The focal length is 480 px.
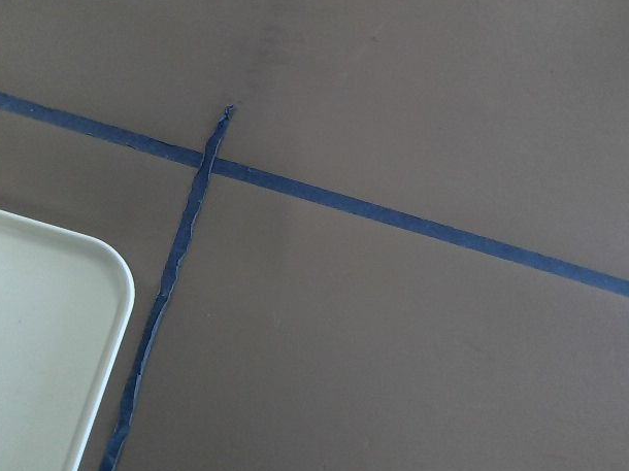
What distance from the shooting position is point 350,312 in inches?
11.60

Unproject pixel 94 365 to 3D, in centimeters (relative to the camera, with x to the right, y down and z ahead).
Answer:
(-12.6, 7.5, 27.5)

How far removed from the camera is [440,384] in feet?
0.97

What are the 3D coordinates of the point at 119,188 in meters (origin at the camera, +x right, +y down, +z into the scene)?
(-0.118, -0.029, 0.291)

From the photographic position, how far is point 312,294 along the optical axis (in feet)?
0.96

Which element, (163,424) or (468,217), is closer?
(163,424)

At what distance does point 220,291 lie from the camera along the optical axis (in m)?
0.29

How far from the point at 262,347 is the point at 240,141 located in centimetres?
12.8

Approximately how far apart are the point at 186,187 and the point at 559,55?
0.866ft

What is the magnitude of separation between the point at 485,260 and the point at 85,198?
0.820 feet

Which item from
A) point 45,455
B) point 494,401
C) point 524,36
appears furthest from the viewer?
point 524,36

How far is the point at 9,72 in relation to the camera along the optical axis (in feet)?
0.96

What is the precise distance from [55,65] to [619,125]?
368 mm

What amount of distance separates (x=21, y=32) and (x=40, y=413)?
230 mm

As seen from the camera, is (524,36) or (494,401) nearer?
(494,401)

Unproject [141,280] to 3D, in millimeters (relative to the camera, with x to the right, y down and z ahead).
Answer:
(-103, 27, 286)

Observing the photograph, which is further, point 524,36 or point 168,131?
point 524,36

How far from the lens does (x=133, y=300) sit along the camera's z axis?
0.904 ft

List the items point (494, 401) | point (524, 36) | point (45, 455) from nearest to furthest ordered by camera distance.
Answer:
point (45, 455) → point (494, 401) → point (524, 36)

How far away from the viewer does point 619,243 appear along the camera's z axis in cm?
31.4

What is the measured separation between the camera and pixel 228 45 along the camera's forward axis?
0.31 metres

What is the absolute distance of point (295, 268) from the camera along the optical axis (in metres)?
0.29

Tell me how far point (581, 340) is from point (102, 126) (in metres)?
0.33
